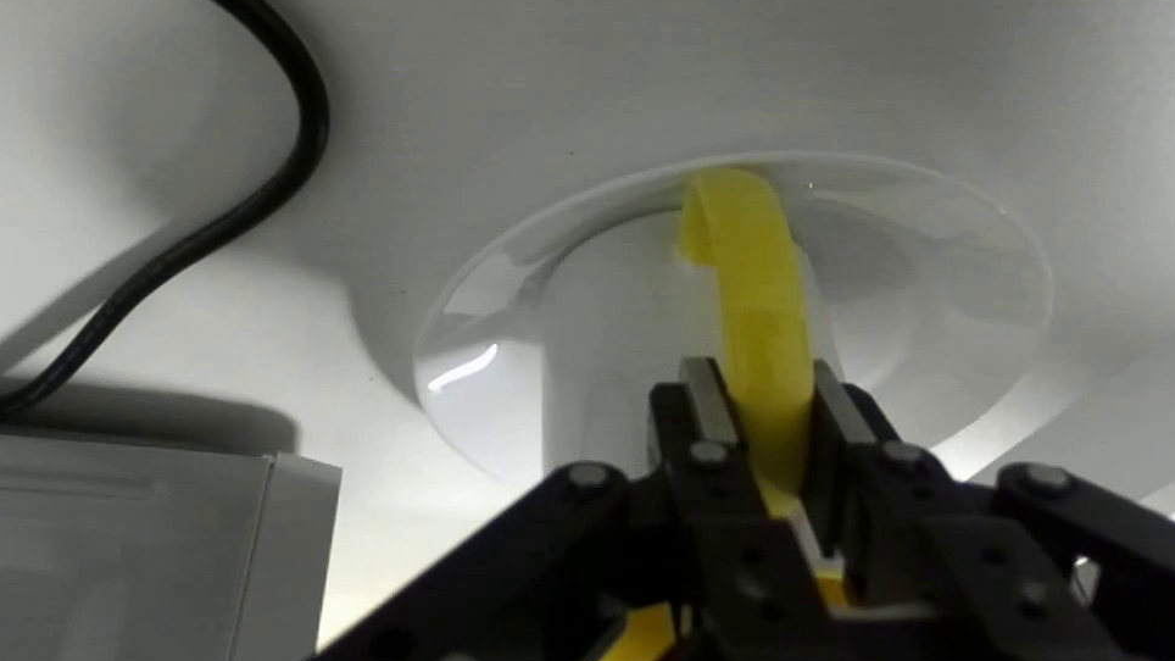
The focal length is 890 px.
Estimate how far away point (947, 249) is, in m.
0.243
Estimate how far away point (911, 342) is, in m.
0.281
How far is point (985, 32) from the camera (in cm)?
19.2
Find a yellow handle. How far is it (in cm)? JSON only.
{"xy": [735, 239], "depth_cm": 17.3}
